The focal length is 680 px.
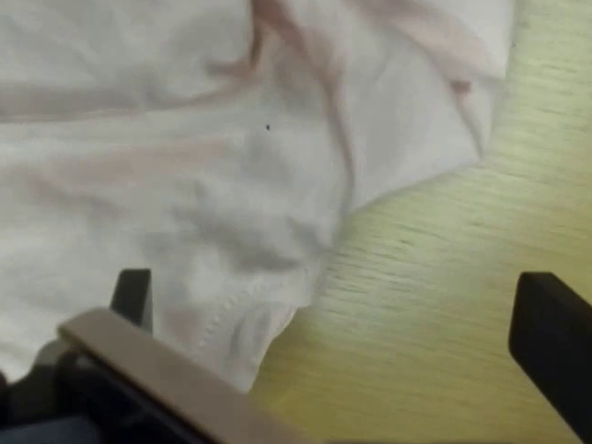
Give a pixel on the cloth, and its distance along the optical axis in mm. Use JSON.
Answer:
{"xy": [94, 186], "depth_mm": 192}

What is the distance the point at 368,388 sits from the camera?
11.09 inches

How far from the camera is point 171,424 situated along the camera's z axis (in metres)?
0.09

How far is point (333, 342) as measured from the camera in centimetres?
26.9

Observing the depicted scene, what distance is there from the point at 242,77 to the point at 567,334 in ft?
0.34

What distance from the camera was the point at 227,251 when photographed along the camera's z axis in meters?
0.21

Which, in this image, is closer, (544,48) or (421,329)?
(544,48)

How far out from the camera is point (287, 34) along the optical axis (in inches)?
8.07

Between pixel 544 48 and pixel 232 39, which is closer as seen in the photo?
pixel 232 39

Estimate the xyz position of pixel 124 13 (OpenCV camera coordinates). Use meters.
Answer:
(-0.047, -0.057, 0.180)

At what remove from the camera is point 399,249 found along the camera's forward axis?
0.25 meters

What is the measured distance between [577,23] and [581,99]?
2.5 centimetres

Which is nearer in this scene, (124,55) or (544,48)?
(124,55)

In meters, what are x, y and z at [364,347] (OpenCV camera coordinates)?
(0.026, 0.049, 0.272)

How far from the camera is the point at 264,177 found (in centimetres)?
20.6

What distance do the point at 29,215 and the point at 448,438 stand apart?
0.20 m

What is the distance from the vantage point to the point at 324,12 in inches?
8.10

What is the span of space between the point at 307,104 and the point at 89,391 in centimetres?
12.6
